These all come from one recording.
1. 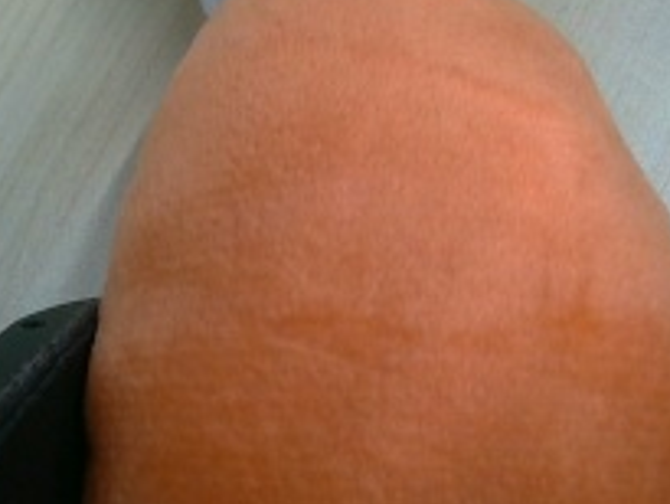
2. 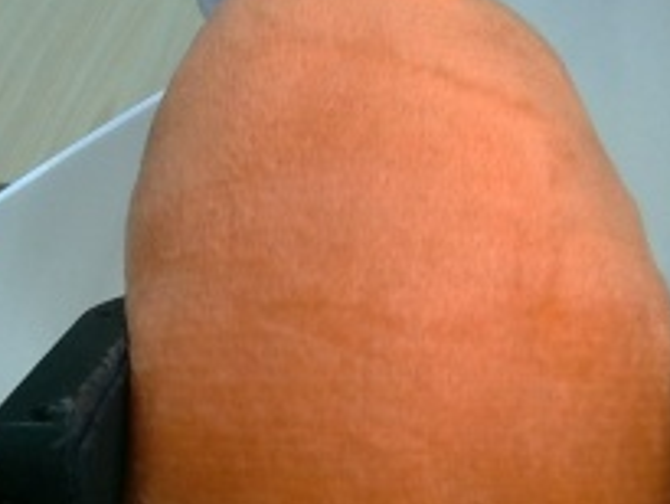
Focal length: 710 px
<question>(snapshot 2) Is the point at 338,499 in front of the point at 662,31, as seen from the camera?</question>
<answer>Yep</answer>
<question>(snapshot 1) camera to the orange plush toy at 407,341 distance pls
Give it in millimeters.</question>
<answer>69</answer>
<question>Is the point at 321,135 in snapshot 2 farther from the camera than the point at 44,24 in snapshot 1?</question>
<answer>Nope</answer>
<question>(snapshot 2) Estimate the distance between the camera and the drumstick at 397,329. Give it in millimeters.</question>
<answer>68</answer>
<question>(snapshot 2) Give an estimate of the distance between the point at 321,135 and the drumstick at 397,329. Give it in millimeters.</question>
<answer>22</answer>
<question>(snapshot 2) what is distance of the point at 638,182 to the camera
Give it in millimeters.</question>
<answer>278</answer>
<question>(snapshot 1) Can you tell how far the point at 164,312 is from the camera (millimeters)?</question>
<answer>76</answer>
